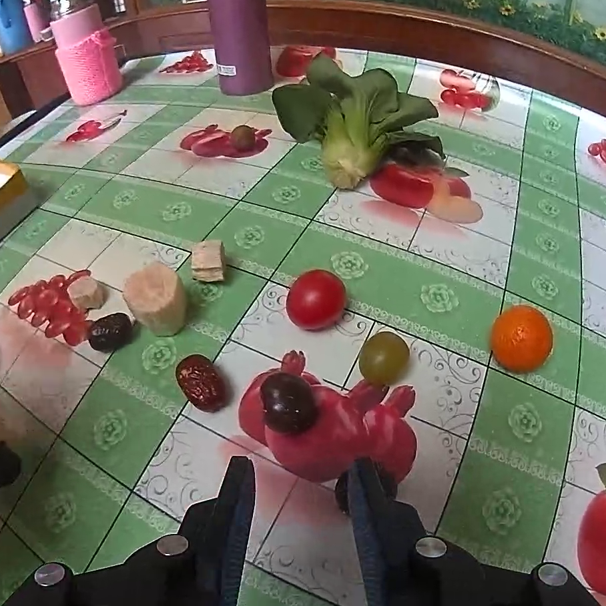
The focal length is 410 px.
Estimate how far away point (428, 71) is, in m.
0.356
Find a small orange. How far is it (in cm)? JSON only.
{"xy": [520, 340], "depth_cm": 18.3}
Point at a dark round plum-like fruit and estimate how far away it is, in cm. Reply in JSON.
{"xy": [290, 410], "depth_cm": 18.0}
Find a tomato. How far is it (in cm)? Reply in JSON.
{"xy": [316, 298], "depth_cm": 20.4}
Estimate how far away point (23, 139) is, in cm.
40.8
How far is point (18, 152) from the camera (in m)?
0.388
